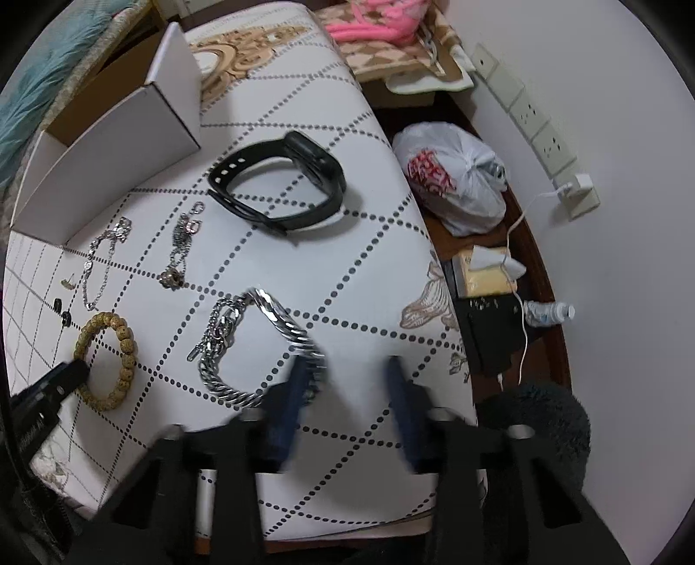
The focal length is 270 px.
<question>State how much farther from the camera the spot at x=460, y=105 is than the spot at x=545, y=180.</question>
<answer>148 millimetres</answer>
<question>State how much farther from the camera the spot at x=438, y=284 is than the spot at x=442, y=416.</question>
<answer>56 millimetres</answer>
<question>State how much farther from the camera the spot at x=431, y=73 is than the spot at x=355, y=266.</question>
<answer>294 millimetres</answer>
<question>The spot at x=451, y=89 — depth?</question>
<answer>437 millimetres</answer>
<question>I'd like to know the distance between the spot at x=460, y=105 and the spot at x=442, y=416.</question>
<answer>786 millimetres</answer>
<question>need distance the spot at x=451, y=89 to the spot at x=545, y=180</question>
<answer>288 millimetres</answer>
